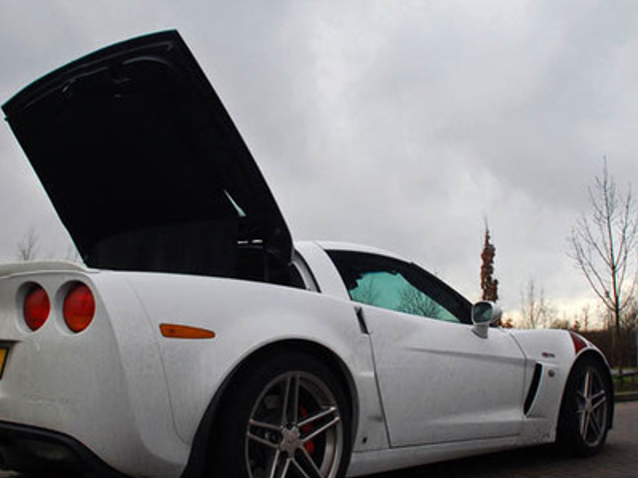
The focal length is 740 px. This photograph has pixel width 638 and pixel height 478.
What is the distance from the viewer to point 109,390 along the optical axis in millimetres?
2795

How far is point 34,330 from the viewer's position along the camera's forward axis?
3.05 metres

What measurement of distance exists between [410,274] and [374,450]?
1.26 meters

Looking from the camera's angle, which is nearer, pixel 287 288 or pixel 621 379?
pixel 287 288

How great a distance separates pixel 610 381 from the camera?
221 inches

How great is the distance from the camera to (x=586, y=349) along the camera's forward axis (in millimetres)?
5455

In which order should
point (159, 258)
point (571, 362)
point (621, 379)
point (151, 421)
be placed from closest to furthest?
point (151, 421) → point (159, 258) → point (571, 362) → point (621, 379)

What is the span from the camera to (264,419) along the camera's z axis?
3317mm

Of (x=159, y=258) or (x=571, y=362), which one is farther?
(x=571, y=362)

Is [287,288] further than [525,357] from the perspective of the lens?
No

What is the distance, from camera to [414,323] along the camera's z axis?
4146mm

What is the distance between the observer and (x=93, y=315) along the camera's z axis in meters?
2.87

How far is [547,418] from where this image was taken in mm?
5078

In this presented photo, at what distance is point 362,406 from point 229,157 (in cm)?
139

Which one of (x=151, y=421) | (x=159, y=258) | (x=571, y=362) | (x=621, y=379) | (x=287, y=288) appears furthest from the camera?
(x=621, y=379)

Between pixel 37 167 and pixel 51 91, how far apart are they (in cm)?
63

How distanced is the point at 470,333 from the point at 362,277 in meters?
0.85

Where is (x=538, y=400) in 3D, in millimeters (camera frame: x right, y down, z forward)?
(1472, 1086, 4975)

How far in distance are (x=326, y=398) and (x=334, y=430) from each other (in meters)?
0.16

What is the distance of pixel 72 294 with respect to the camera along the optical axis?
2982 mm

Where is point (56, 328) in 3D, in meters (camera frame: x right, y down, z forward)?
(-1.06, 0.36, 2.96)

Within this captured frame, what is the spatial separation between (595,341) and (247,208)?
98.9ft

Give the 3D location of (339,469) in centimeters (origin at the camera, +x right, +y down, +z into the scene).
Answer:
(10, 108, 346)
